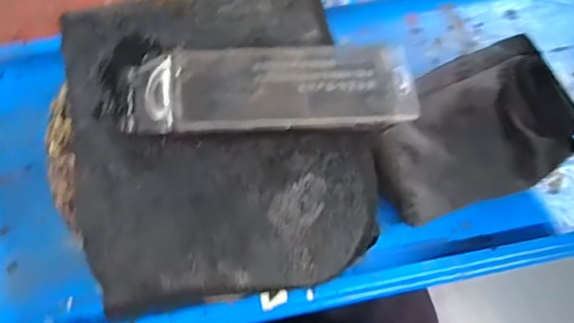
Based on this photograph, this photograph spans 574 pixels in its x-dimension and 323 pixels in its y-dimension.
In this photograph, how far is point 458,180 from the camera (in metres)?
0.326

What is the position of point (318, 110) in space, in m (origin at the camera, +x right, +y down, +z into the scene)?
(0.015, -0.026, 0.257)

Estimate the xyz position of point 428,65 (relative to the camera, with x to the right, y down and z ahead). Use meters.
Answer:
(0.100, -0.070, 0.374)

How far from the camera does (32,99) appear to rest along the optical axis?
31.9cm

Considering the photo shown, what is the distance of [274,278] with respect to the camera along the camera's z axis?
250mm

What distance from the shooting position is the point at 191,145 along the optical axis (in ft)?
0.843

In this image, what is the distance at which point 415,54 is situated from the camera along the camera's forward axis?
37.6 centimetres

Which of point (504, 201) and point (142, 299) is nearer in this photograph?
point (142, 299)

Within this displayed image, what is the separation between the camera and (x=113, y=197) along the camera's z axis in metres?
0.244

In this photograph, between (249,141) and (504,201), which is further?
(504,201)

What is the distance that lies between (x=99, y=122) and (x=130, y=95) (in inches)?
0.87

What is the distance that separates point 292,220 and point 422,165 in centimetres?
10.5

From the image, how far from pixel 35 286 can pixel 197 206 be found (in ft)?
0.412

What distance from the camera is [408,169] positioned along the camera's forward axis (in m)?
0.319

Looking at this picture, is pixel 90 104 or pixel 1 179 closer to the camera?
pixel 90 104

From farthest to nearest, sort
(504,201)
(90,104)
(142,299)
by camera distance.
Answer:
1. (504,201)
2. (90,104)
3. (142,299)

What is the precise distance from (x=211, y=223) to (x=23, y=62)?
195mm

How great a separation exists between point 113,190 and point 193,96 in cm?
6.3

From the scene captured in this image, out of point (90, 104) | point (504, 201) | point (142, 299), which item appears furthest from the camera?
point (504, 201)

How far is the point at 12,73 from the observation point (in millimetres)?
320

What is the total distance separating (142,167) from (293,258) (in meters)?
0.089

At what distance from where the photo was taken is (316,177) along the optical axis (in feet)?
0.868

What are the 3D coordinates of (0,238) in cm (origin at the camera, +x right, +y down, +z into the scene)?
(-17.7, 4.8, 29.0)
